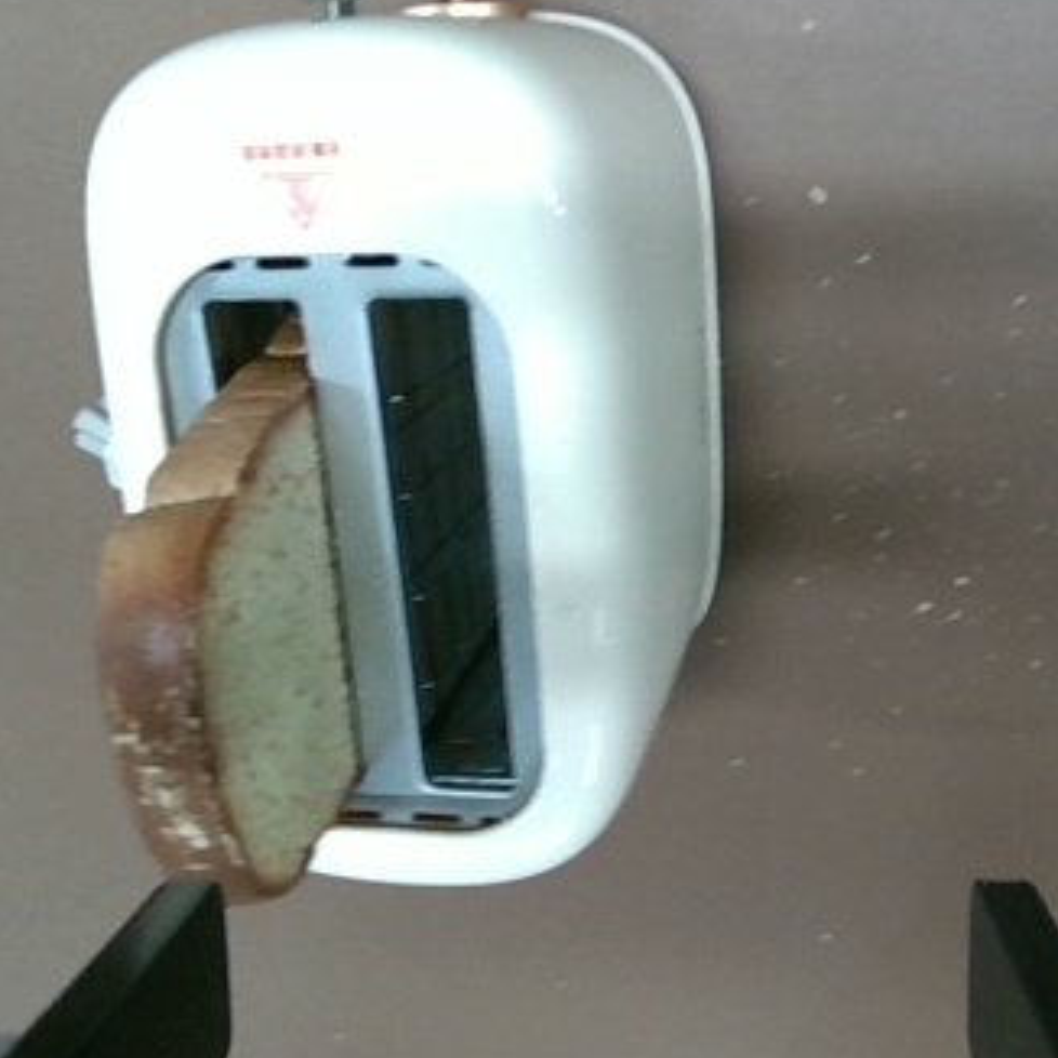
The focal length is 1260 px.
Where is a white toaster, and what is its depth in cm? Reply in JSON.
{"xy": [459, 183], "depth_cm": 27.5}
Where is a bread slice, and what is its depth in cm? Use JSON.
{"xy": [228, 692], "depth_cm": 25.2}
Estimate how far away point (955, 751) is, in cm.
47.6
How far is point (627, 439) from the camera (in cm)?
30.5
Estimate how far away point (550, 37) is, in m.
0.325
